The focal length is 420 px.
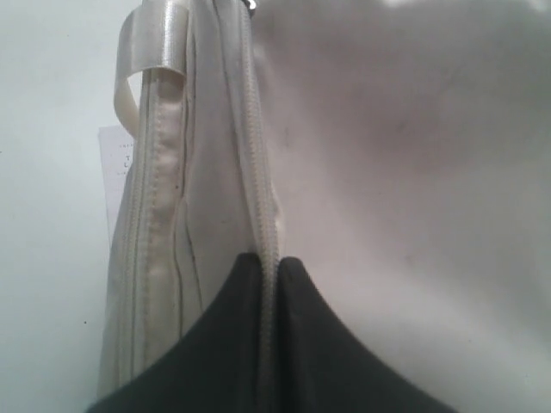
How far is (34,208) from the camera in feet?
1.037

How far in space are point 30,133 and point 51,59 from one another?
6.8 cm

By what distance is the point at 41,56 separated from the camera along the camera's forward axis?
35.6 centimetres

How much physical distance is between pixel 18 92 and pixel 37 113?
2.5 centimetres

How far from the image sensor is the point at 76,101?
34.6cm

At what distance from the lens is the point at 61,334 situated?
288 mm

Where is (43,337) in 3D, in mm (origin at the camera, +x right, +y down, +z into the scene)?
(-154, 100, 286)

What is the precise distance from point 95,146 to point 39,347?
14.8cm

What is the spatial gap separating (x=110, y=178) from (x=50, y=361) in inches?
5.18

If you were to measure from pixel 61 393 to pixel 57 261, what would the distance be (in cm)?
8.7

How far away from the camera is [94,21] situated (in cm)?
37.0

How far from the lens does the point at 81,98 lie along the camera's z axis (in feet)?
1.139

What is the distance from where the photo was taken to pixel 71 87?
0.350m

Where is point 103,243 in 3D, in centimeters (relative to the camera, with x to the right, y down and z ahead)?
(-12.4, 3.9, 31.1)

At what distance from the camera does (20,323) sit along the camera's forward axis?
0.288 metres

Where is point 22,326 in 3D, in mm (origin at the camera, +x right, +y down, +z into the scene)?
(-169, 93, 288)

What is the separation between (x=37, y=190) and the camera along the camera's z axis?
0.321 meters

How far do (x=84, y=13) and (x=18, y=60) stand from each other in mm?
69
